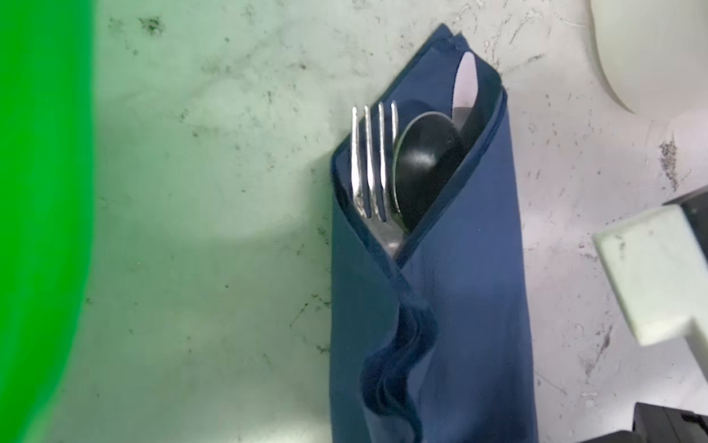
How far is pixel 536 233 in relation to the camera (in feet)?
0.578

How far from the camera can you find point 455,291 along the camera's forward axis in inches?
5.57

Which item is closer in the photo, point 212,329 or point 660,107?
point 212,329

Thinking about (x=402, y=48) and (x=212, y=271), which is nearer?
(x=212, y=271)

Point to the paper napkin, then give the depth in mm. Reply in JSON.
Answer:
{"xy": [465, 312], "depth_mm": 141}

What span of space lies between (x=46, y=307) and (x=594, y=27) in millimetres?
260

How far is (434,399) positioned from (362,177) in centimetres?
8.3

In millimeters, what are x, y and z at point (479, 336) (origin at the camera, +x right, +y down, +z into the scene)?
(49, 42, 141)

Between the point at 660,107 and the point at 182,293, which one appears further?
the point at 660,107

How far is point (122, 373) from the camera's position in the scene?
12.9cm

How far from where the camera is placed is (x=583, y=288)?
0.181m

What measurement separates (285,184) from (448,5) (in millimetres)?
105

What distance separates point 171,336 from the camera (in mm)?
133

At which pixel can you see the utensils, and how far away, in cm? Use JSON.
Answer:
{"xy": [405, 163], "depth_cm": 15.3}

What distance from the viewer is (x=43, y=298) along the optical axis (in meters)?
0.126

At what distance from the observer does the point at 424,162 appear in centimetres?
15.4

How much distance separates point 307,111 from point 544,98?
116 mm

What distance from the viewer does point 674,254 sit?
8.3cm

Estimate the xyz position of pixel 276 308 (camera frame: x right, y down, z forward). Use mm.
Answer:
(-27, 30, 142)
